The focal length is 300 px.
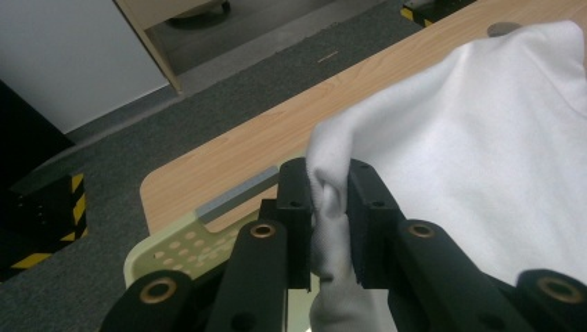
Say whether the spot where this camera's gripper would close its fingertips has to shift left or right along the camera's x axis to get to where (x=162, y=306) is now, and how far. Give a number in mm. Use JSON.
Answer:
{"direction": "left", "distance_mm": 33}

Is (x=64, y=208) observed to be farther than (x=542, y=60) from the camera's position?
Yes

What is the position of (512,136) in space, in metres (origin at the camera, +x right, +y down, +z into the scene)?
(0.096, -0.013, 0.131)

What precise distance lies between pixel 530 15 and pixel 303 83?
96.0 cm

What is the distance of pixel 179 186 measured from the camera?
1.243 ft

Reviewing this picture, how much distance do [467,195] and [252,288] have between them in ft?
0.33

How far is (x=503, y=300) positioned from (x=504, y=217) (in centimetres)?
8.5

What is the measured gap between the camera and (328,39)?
1480mm

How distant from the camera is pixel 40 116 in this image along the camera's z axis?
102.5cm

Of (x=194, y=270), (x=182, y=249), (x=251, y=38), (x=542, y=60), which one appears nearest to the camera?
(x=542, y=60)

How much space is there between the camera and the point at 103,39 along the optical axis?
1.17 metres

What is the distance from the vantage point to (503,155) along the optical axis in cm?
12.8

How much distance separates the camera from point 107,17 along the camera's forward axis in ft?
3.69

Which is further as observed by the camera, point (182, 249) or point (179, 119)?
point (179, 119)

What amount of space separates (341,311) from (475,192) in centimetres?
7.5

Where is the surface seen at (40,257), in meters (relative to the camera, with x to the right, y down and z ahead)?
(-0.906, 0.329, 1.066)

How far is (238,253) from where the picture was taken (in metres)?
0.06

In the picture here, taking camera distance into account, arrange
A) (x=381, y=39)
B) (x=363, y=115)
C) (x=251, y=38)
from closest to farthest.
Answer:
(x=363, y=115), (x=381, y=39), (x=251, y=38)

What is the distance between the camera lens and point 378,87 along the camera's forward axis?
0.41 meters

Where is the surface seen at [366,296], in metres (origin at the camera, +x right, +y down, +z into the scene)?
(0.021, 0.038, 0.088)

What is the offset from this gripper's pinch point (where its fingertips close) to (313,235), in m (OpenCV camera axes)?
(-0.004, 0.014, -0.023)

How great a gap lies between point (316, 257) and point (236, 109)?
1285 mm

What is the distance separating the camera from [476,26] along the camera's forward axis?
0.44 m

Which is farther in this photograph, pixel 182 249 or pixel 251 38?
pixel 251 38

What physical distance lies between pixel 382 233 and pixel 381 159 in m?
0.05

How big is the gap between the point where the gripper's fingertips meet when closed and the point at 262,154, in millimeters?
275

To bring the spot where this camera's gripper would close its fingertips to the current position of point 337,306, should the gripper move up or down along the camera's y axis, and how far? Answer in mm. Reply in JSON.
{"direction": "down", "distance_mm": 33}
